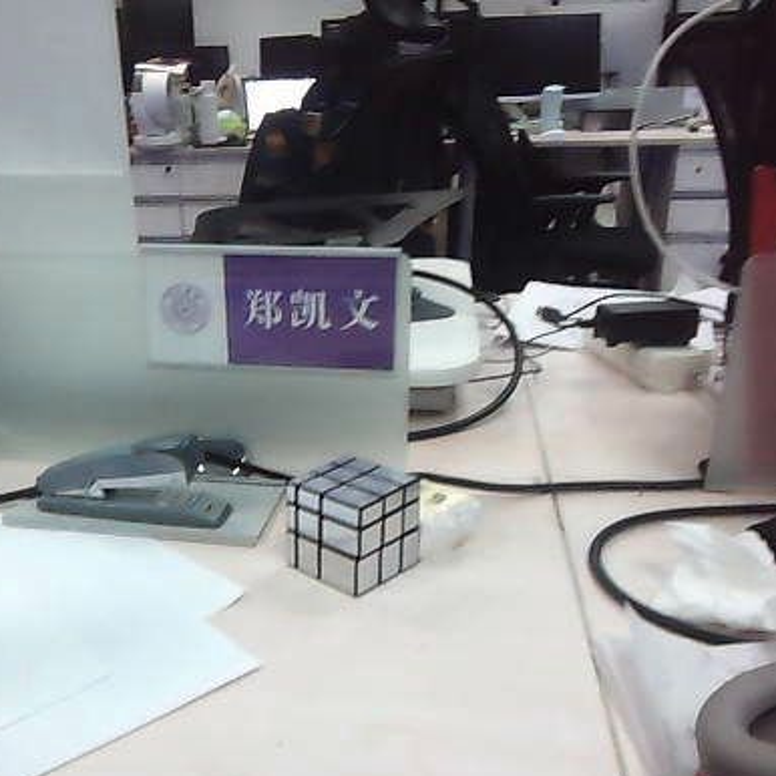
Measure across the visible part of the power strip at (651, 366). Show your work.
Actual size ≈ 9.0 cm
Edges: (608, 363), (708, 371)
Apparent size = √((708 - 608)² + (371 - 363)²) = 100 px
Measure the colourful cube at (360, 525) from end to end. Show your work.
Actual size ≈ 7.8 cm
Edges: (288, 525), (419, 525)
Apparent size = 419 - 288 = 131 px
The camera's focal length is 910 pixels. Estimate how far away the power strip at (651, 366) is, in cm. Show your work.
Depth = focal length · actual size / apparent size = 910 · 9.0 / 100 = 81.9 cm
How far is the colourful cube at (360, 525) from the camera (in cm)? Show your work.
Depth = focal length · actual size / apparent size = 910 · 7.8 / 131 = 54.2 cm
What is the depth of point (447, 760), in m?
0.399
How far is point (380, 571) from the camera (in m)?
0.534
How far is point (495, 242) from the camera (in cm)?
343.1
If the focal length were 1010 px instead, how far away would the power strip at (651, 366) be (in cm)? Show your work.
Depth = focal length · actual size / apparent size = 1010 · 9.0 / 100 = 90.9 cm
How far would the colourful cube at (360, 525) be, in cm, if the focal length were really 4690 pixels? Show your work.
Depth = focal length · actual size / apparent size = 4690 · 7.8 / 131 = 279.3 cm
